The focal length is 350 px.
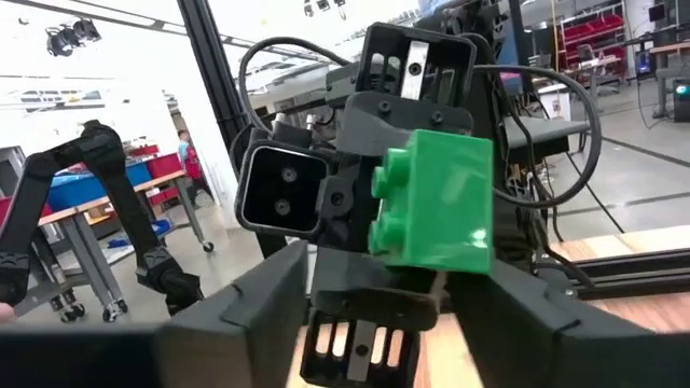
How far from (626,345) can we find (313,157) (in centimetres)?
15.6

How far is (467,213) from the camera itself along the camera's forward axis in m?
0.084

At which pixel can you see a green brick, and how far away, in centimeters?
(438, 202), 8.4 centimeters

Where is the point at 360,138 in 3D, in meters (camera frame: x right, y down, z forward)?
(0.007, -0.024, 0.150)

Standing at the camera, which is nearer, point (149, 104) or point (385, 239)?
point (385, 239)

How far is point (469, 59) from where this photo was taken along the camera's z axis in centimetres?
18.0

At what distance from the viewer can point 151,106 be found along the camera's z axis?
400.2 centimetres

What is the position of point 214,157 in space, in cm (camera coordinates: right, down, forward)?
(-141.0, -40.6, 377.0)

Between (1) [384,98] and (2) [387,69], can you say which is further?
(2) [387,69]

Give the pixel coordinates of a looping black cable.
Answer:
(583, 99)

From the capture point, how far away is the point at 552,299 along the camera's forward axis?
2.69 inches

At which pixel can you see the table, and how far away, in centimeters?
(612, 250), 56.6 centimeters

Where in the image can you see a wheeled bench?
[87,233]

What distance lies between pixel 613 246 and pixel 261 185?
2.082ft

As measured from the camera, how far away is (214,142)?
372.9 cm

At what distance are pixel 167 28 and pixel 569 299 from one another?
3548 mm

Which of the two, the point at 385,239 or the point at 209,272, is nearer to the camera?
the point at 385,239

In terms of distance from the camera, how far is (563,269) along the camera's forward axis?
508 mm

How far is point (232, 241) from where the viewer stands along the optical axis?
12.789ft

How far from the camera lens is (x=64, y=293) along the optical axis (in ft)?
8.765

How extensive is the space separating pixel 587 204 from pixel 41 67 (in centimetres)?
511.5
